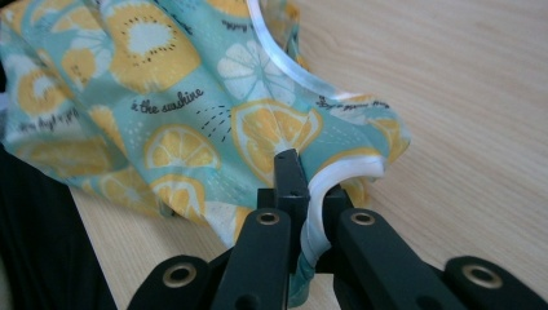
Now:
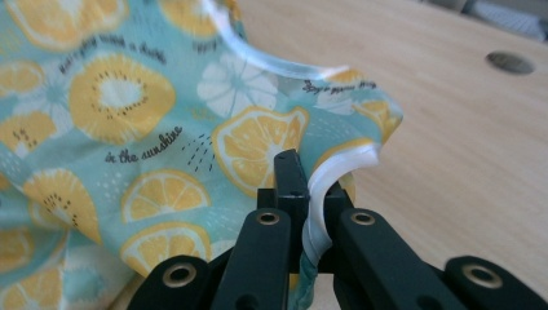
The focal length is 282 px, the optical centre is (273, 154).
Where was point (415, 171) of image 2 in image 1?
[470, 78]
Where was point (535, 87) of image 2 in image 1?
out of view
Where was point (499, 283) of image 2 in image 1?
on the gripper
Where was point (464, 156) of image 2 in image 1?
[526, 62]
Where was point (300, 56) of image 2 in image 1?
out of view
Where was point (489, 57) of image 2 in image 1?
out of view
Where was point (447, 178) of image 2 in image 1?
[507, 82]
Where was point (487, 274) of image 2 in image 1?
on the gripper
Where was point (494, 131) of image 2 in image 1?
out of view
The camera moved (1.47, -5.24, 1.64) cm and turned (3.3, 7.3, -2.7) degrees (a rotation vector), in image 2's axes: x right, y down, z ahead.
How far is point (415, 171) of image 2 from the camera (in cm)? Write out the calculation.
In image 1: (470, 78)
Lens distortion: small
Corrected for the turn = (470, 78) rotated by (-3.3, -7.3, 2.7) degrees = (421, 108)
Parallax in y = 108 - 171 = -63 px
Pixels from centre = 108 - 154 = -46 px
Depth = (focal length * move down - pixels from centre * move ahead) / parallax = (282 * (-5.24) - (-46) * 1.64) / (-63) = (-1477.68 - (-75.44)) / (-63) = -1402.24 / (-63) = 22.3 cm
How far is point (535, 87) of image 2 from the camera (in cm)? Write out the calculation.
In image 1: out of view, so can't triangulate
Estimated depth ~ 29.6 cm
